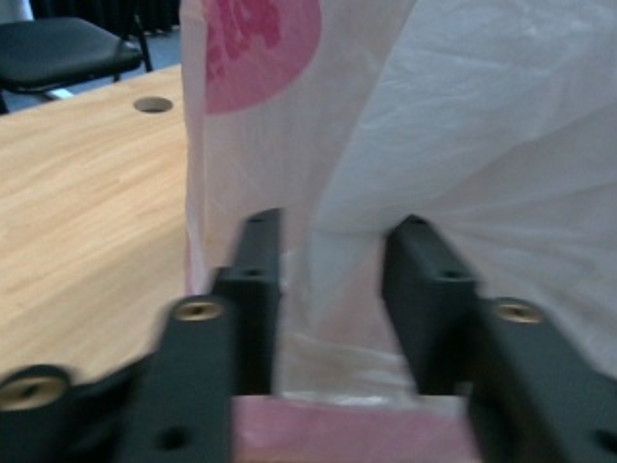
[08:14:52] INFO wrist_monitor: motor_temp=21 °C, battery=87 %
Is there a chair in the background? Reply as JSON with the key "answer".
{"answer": "yes"}

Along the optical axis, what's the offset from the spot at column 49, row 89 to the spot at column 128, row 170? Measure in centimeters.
My estimate is -54.0 centimeters.

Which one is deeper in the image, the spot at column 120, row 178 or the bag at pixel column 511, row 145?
The spot at column 120, row 178, I'd say.

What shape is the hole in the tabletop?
Round

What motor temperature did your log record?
The log recorded a motor temperature of 21 °C.

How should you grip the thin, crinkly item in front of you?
Pinch gently, avoid tearing it

